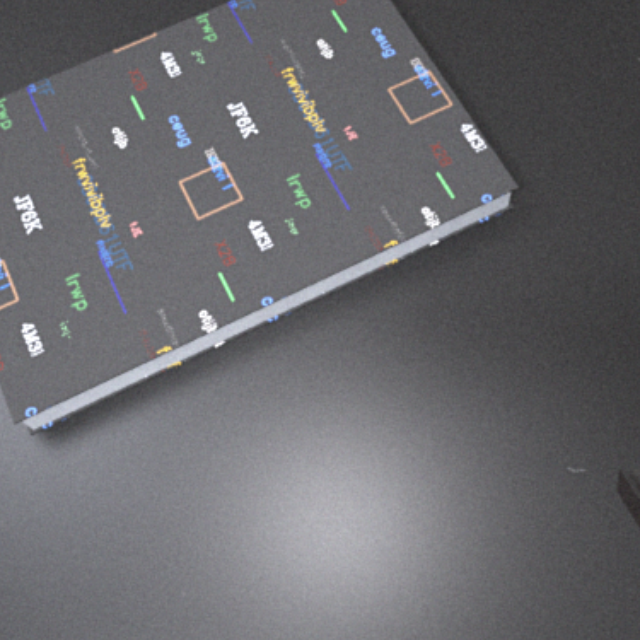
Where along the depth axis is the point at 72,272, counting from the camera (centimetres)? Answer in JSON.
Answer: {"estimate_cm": 35.6}
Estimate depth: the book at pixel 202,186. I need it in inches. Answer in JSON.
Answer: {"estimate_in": 14.5}
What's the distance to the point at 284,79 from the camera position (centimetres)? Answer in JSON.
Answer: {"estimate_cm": 38.8}
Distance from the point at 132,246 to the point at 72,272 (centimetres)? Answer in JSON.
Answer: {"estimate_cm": 2.7}
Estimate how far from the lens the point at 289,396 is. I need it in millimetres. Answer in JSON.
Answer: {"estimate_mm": 343}
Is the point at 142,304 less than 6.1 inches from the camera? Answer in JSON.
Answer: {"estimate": false}
